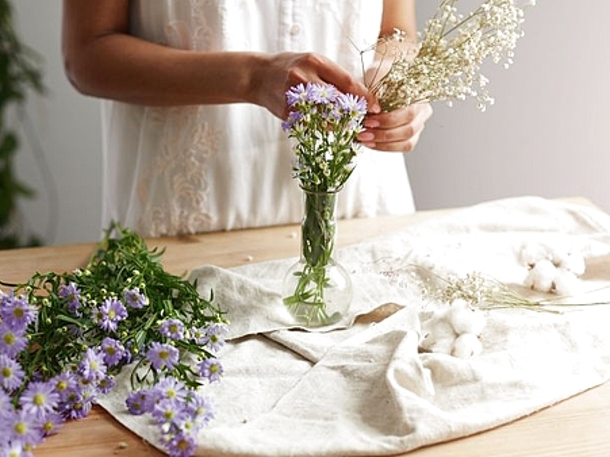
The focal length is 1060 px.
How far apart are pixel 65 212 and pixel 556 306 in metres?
1.80

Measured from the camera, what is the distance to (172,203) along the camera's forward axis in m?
1.56

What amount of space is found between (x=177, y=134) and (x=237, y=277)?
1.19ft

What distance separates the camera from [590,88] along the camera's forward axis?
1.98m

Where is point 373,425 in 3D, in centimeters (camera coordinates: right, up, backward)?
(7, -19, -102)

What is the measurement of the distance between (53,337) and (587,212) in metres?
0.80

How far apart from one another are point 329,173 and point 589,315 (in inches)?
14.4

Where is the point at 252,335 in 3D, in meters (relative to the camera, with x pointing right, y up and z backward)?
(-0.06, -0.12, -1.21)

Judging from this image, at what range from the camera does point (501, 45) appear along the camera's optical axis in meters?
1.15

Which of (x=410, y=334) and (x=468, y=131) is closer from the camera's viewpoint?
(x=410, y=334)

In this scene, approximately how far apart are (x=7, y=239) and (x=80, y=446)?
1.83 metres

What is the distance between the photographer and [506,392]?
3.49 ft

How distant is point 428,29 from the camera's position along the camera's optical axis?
1171mm

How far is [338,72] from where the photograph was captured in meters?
1.26

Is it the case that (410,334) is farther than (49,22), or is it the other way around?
(49,22)

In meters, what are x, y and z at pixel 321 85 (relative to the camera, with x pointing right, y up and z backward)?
(0.02, 0.16, -1.20)

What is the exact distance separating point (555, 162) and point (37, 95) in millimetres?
1317

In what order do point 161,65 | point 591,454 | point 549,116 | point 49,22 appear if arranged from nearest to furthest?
1. point 591,454
2. point 161,65
3. point 549,116
4. point 49,22

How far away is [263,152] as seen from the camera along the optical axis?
1588 mm

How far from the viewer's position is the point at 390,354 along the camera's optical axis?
1116 millimetres

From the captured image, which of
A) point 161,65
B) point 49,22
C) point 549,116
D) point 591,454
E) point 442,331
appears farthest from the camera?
point 49,22

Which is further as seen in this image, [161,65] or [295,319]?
[161,65]

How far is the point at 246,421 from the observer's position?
1.03 meters
